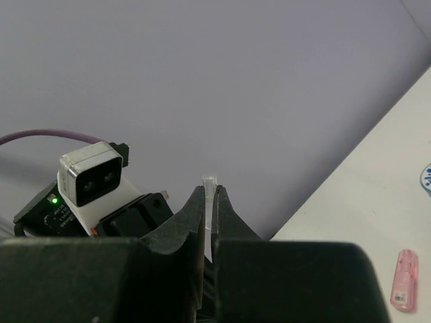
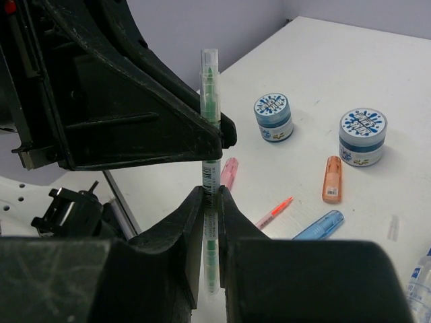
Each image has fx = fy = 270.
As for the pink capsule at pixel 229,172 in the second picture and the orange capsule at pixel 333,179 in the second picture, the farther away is the pink capsule.
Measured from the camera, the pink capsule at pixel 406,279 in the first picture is 36.0 centimetres away.
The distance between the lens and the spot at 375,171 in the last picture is 40.9 centimetres.
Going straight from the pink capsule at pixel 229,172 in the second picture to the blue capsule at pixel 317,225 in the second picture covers 18.4 centimetres.
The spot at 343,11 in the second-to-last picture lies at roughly 61.3 centimetres from the camera.
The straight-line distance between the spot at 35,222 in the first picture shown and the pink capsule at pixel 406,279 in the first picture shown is 45.4 centimetres.
